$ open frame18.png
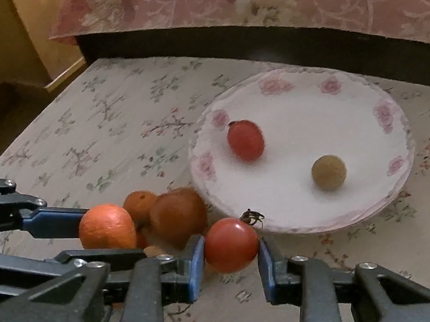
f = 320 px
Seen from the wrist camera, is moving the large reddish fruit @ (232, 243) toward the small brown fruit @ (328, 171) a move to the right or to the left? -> Right
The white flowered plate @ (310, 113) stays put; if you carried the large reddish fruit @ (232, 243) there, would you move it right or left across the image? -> Right
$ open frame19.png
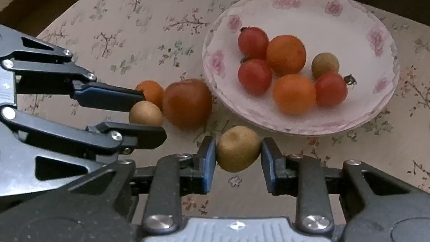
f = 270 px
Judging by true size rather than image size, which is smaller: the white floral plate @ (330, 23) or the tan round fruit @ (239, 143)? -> The tan round fruit
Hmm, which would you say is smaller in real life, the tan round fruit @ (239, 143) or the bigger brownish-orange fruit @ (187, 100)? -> The tan round fruit
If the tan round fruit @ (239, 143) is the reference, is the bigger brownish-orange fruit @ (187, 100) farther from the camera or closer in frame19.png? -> Farther
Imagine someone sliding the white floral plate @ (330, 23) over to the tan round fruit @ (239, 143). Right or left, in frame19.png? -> Left
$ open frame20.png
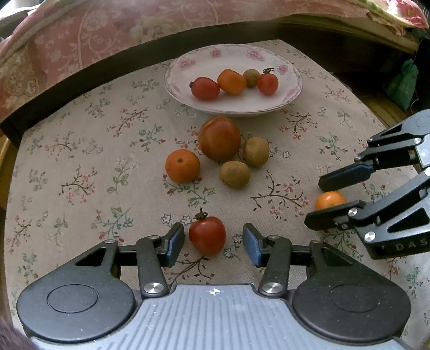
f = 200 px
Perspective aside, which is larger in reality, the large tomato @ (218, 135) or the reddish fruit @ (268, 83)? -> The large tomato
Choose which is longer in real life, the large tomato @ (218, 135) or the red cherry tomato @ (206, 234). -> The large tomato
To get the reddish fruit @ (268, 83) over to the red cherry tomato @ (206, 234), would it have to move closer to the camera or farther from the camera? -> Closer
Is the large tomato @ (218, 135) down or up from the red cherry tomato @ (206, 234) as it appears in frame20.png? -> Up
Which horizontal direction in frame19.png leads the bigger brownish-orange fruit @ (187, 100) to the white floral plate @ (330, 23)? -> Right
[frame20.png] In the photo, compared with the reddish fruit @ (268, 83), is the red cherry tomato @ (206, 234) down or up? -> Down
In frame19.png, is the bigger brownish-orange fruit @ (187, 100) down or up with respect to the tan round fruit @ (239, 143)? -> Up
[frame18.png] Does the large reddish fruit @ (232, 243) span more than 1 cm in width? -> Yes
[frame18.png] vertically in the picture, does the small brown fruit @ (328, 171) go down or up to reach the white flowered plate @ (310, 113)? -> Up
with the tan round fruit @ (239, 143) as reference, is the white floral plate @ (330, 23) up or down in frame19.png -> Up
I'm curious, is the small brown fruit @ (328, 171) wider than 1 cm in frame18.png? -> Yes
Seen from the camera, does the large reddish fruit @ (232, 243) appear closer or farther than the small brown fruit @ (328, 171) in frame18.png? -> Closer
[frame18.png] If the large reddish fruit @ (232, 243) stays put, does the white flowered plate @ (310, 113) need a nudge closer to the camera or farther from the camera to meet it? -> Closer
